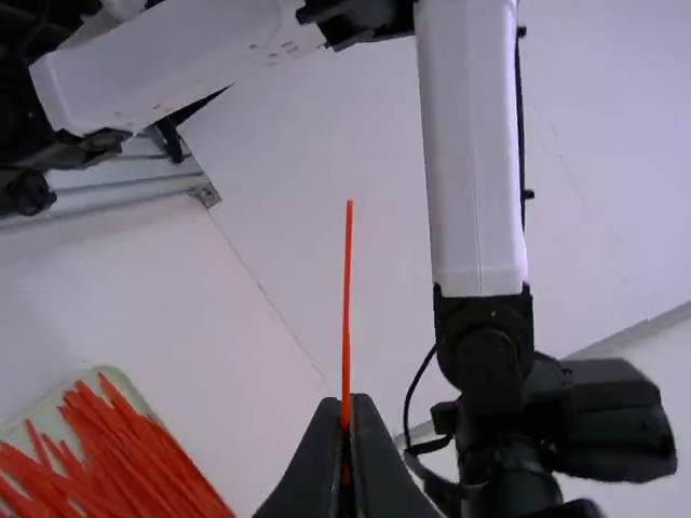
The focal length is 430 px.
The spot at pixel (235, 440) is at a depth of 0.55m.
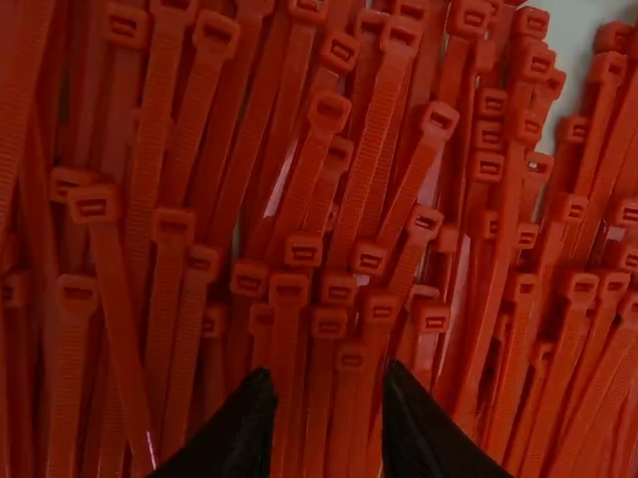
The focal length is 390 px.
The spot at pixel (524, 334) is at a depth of 0.12m.
